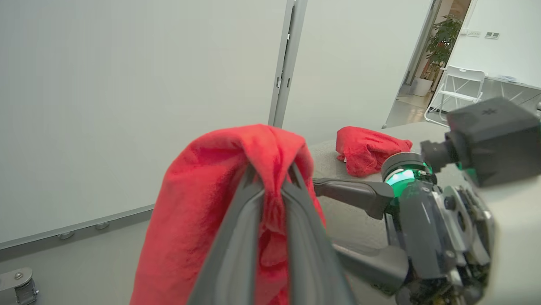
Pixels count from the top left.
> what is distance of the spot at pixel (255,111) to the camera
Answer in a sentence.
The depth is 780 millimeters.
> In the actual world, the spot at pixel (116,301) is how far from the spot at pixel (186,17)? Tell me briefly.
Looks like 708 millimeters.
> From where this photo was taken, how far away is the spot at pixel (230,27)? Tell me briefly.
593 millimeters or so.
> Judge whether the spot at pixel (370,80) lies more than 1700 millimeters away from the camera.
No.
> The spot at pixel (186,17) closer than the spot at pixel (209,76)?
Yes.
